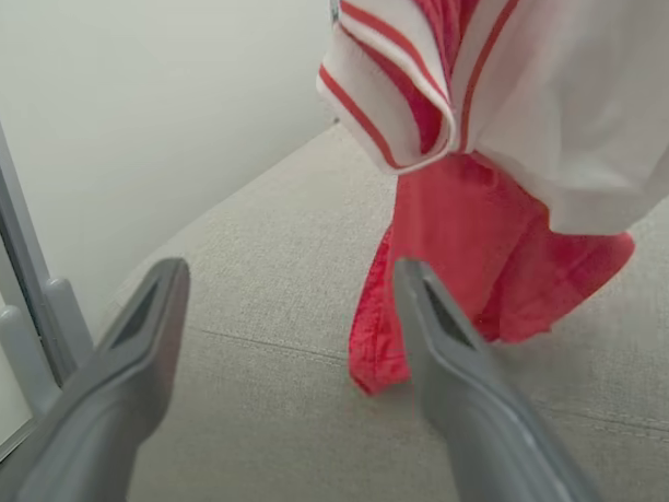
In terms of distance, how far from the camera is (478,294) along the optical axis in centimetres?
27.3

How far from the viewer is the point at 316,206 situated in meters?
0.519

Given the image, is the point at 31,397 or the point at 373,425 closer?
the point at 373,425

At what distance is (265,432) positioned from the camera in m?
0.380

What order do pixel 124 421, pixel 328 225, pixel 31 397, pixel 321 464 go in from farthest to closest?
pixel 31 397 > pixel 328 225 > pixel 321 464 > pixel 124 421

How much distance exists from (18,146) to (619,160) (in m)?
0.657

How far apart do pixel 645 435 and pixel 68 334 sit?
0.693m

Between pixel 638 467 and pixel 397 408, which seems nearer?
pixel 638 467

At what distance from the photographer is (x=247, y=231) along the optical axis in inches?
19.68

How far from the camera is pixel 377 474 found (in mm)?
349

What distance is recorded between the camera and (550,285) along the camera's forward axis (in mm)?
271

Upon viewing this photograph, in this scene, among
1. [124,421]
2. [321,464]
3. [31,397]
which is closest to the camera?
[124,421]

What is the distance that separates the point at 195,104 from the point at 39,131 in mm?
325

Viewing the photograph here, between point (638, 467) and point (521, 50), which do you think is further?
point (638, 467)

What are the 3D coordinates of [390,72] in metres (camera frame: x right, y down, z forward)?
(0.017, -0.053, 0.158)

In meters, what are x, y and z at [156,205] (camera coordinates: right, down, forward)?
(-0.296, -0.077, 0.875)

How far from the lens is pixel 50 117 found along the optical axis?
66.6 cm

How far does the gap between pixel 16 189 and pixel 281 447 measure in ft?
1.596

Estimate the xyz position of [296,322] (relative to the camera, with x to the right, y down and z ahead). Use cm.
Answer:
(-2.7, 5.1, 38.7)

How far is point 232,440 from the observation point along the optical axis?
39.8 centimetres

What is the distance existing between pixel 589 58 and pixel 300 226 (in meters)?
0.326

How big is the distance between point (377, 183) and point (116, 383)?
48.5cm

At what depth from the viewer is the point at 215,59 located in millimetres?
968
